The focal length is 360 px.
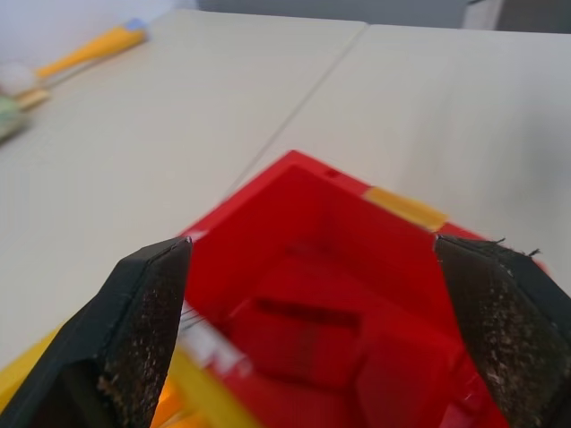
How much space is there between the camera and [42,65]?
0.540 metres

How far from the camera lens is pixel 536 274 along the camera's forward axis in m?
0.068

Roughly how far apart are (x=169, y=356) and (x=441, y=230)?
0.129 meters

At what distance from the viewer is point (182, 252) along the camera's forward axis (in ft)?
0.309

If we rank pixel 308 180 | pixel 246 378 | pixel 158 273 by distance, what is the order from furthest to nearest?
1. pixel 308 180
2. pixel 246 378
3. pixel 158 273

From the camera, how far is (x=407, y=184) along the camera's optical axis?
30.6cm

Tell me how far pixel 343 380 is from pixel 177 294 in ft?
0.420

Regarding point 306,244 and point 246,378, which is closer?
point 246,378

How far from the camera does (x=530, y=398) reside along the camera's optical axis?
0.208ft

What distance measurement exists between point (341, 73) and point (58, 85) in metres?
0.426

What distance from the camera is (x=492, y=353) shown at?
74 mm

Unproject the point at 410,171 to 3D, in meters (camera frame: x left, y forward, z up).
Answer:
(-0.112, 0.317, 0.038)

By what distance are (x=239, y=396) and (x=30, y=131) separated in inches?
18.42

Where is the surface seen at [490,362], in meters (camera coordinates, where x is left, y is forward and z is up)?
(-0.044, 0.075, -0.032)

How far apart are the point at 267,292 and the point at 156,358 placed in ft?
0.502

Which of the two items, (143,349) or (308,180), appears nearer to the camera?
(143,349)

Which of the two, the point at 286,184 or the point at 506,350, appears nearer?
the point at 506,350

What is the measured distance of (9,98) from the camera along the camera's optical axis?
0.425 meters

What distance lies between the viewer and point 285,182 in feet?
0.685

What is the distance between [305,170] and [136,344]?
15.1 cm

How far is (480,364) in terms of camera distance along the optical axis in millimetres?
79

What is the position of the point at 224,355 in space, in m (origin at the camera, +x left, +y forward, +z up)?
(0.024, 0.136, -0.055)

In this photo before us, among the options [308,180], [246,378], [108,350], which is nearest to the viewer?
[108,350]
